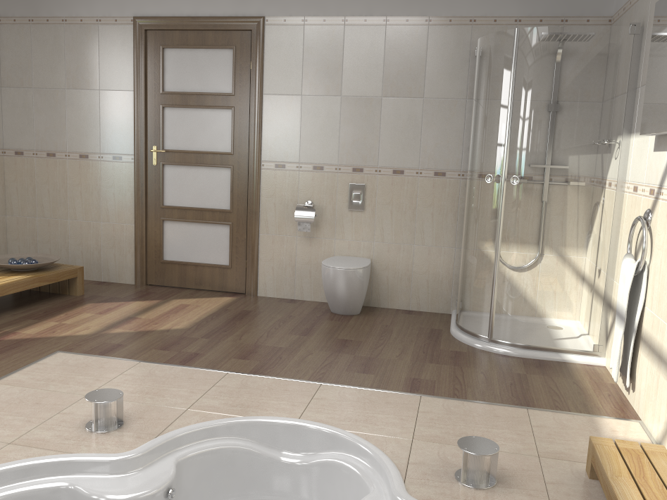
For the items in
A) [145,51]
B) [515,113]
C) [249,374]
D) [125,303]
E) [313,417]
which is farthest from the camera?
[145,51]

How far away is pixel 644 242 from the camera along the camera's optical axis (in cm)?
291

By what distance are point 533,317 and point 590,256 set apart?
48 centimetres

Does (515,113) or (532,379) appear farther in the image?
(515,113)

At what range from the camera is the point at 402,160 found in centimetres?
460

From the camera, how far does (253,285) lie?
4959mm

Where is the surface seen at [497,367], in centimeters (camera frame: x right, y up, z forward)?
(93, -66, 353)

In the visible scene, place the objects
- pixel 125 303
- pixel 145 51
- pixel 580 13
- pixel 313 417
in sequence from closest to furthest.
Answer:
pixel 313 417 < pixel 580 13 < pixel 125 303 < pixel 145 51

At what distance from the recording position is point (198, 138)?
4934 millimetres

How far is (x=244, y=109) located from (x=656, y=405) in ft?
11.3

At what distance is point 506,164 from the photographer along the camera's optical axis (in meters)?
3.67

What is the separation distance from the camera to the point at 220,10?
15.5 ft

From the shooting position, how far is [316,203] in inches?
188

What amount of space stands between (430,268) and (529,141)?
138 cm

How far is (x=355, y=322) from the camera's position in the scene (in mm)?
4339

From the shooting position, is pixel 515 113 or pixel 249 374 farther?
pixel 515 113

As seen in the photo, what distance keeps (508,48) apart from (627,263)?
1407mm

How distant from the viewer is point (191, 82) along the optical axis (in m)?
4.88

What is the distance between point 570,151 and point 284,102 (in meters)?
2.15

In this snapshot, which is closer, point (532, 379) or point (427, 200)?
point (532, 379)

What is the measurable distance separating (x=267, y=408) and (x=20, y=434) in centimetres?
101

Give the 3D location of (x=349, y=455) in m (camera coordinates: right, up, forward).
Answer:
(0.07, -0.83, 2.52)

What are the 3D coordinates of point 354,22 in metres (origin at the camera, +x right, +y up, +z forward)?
(0.15, 1.65, 4.53)
